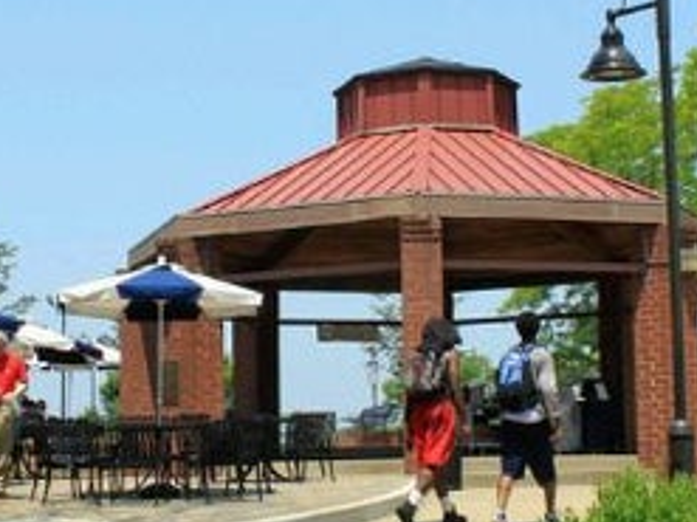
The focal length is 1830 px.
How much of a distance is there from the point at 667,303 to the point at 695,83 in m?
13.6

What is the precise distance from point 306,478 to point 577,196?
16.2 ft

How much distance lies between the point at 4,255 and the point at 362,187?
3413cm

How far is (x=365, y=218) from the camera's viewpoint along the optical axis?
2176 cm

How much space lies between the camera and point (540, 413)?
1286 cm

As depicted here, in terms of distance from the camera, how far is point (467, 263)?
22.9 m

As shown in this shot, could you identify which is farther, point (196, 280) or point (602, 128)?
point (602, 128)

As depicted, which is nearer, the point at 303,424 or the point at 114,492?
the point at 114,492

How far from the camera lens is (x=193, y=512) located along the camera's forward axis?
49.0 feet

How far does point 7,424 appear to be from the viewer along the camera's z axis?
692 inches

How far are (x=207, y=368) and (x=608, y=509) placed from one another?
50.7 ft

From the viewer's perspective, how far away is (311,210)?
72.3 ft

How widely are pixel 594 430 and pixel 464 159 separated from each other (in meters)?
4.82

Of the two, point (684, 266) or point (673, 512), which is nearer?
point (673, 512)

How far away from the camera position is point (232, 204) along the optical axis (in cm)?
2396

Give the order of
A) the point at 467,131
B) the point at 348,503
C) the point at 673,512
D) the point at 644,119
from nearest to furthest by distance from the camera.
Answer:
the point at 673,512
the point at 348,503
the point at 467,131
the point at 644,119

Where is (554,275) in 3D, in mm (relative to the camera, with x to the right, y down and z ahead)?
(2882, 199, 25763)

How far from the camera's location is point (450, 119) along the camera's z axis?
1024 inches

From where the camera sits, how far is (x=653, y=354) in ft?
73.5

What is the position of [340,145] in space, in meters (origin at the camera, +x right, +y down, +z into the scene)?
(-0.12, -1.65, 26.19)

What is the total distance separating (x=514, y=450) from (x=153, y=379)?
1165cm

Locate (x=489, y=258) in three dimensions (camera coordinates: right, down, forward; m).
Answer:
(2.02, -0.04, 26.33)

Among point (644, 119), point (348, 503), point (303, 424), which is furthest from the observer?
point (644, 119)
